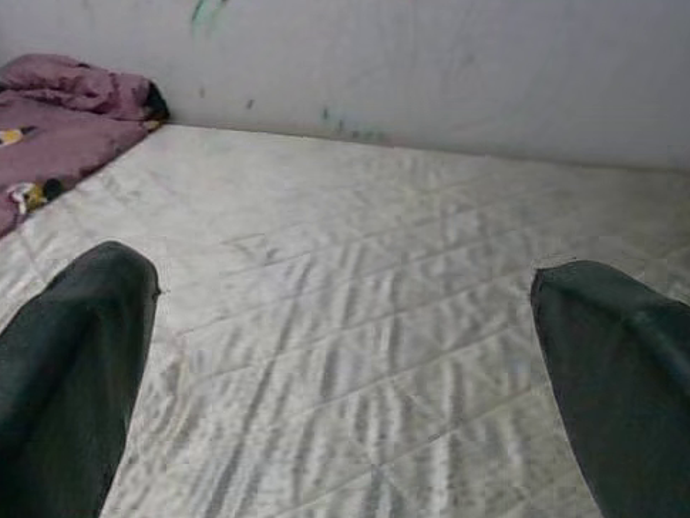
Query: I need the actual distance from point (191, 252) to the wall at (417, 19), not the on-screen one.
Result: 734 millimeters.
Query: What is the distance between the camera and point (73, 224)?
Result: 957 millimeters.
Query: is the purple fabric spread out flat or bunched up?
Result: it's bunched up and rumpled in the corner.
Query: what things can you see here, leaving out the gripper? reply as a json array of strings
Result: ["mattress", "wall", "purple bedding"]
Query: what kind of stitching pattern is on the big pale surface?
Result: quilted diagonal lines
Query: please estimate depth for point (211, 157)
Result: 1248 millimeters.
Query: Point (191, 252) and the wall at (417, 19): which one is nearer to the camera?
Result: Point (191, 252).
